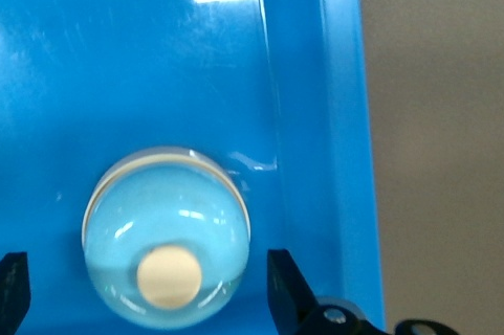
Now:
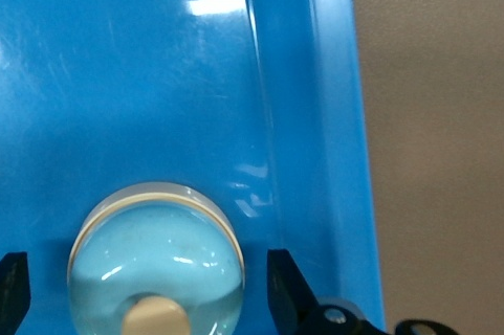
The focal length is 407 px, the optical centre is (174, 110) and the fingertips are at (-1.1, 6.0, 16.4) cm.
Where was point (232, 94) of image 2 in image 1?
[240, 79]
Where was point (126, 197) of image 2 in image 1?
[137, 159]
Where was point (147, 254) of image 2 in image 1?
[159, 210]
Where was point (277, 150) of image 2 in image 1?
[283, 140]
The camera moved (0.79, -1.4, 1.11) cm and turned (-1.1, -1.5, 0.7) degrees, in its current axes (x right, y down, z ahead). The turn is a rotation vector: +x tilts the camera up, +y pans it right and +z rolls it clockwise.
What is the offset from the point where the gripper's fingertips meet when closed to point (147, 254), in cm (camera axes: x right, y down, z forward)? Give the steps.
Match in image 1: (159, 210)
Lens distortion: small
Without the rotation = (159, 210) rotated by (1.1, 1.5, -0.7) degrees = (171, 202)
Shift in y = 202 - 254 = -52 px
Pixels from centre = 202 - 110 = 92 px
Depth = (focal length * move down - pixels from centre * move ahead) / shift = (407 * (-1.4) - 92 * 1.11) / (-52) = (-569.8 - 102.12) / (-52) = -671.92 / (-52) = 12.9 cm
Right of the camera = (x - centre x) * depth / focal length = (147 - 174) * 12.9 / 407 = -0.9 cm
Down from the camera = (y - centre y) * depth / focal length = (254 - 110) * 12.9 / 407 = 4.6 cm
Offset = (right, down, depth) - fingertips = (-0.9, 4.6, 12.9) - (-1.1, 6.0, 16.4) = (0.2, -1.4, -3.5) cm
Is that point where the fingertips would close? maybe
